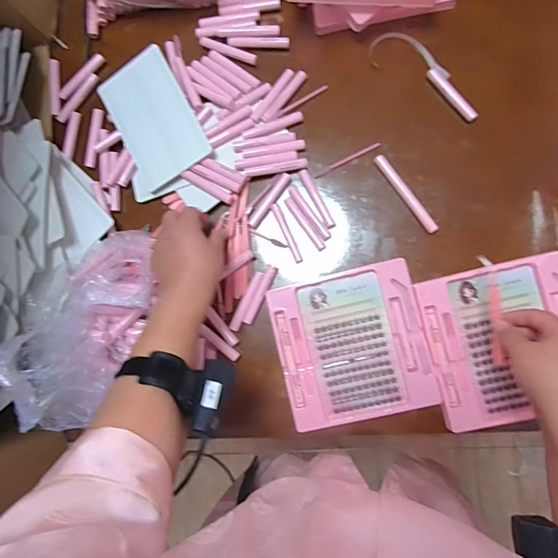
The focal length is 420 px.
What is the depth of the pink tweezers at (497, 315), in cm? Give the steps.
Edges: (492, 277), (500, 365)
Actual size across the view ~ 10.2 cm
Apparent size = sqrt((500 - 492)**2 + (365 - 277)**2) = 88 px
Distance = focal length * actual size / apparent size = 420 * 10.2 / 88 = 48.7 cm
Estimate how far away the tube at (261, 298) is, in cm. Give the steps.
Edges: (274, 266), (246, 324)
Actual size across the view ~ 8.7 cm
Apparent size = sqrt((274 - 246)**2 + (324 - 266)**2) = 64 px
Distance = focal length * actual size / apparent size = 420 * 8.7 / 64 = 57.1 cm
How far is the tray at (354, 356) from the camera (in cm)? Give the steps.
Edges: (337, 273), (371, 419)
Actual size across the view ~ 19.7 cm
Apparent size = sqrt((371 - 337)**2 + (419 - 273)**2) = 150 px
Distance = focal length * actual size / apparent size = 420 * 19.7 / 150 = 55.2 cm
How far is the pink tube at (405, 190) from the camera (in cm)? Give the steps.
Edges: (376, 156), (435, 232)
Actual size across the view ~ 12.9 cm
Apparent size = sqrt((435 - 376)**2 + (232 - 156)**2) = 96 px
Distance = focal length * actual size / apparent size = 420 * 12.9 / 96 = 56.4 cm
